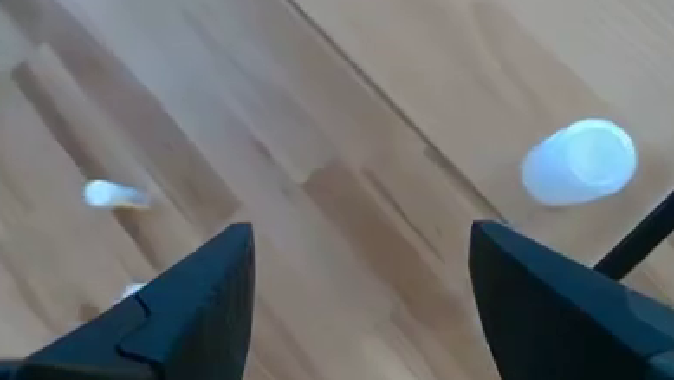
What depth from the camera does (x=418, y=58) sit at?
0.992ft

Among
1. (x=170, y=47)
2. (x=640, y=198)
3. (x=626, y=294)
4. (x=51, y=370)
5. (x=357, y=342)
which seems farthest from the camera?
(x=170, y=47)

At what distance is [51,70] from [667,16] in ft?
1.52

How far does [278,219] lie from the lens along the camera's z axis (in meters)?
0.45

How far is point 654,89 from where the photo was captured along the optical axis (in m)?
0.29

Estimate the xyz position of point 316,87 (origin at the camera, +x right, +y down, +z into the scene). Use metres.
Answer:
(-0.017, -0.084, 0.458)

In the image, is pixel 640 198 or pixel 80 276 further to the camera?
pixel 80 276

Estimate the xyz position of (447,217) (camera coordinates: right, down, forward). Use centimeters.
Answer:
(8.5, 2.1, 44.0)

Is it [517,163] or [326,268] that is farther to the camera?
[326,268]

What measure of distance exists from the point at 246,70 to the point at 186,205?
0.12m

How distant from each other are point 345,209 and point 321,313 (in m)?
0.08

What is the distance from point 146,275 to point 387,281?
191mm

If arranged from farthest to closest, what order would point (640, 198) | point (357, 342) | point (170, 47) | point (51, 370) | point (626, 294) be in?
1. point (170, 47)
2. point (357, 342)
3. point (640, 198)
4. point (626, 294)
5. point (51, 370)

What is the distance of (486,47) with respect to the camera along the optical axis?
30.0cm

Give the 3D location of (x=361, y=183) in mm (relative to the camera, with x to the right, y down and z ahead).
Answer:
(19, -6, 447)

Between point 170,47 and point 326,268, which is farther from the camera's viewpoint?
point 170,47

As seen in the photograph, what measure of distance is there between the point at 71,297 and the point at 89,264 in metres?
0.03

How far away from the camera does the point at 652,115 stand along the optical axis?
11.36 inches

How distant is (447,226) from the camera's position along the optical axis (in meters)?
0.44

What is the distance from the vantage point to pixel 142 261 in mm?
451

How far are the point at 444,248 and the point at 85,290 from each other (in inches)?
11.29

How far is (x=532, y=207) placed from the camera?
0.948 feet

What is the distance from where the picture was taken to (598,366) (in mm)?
70
